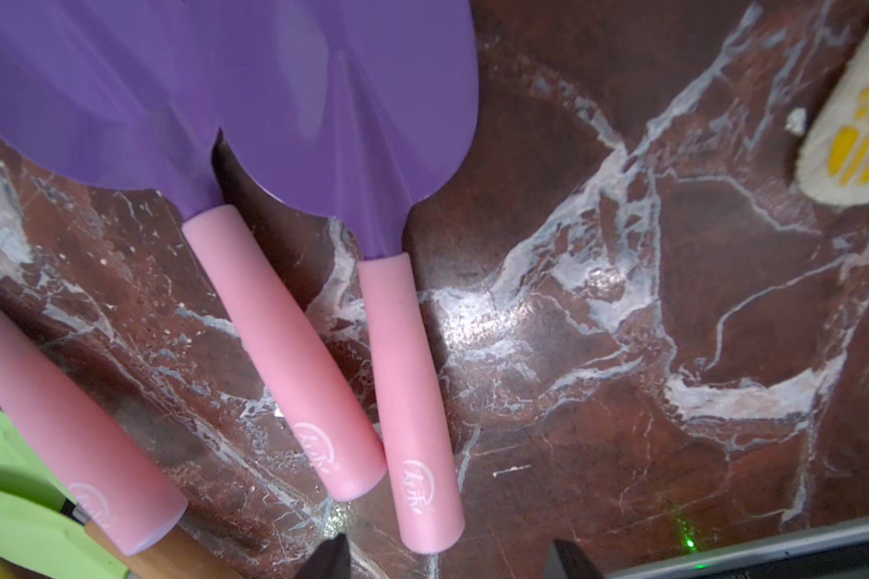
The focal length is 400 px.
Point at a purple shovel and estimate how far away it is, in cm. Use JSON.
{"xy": [342, 61], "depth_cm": 10.9}
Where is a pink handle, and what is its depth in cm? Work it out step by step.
Position in the image: (291, 359)
Edges: (205, 212), (368, 490)
Apparent span = sqrt((368 - 205)^2 + (490 - 212)^2) = 322 px
Physical span: about 10.1 cm
Depth = focal length * physical span / apparent span = 400 * 10.1 / 322 = 12.5 cm
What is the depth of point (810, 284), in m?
0.14
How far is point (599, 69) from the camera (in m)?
0.11
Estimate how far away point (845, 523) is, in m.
0.19
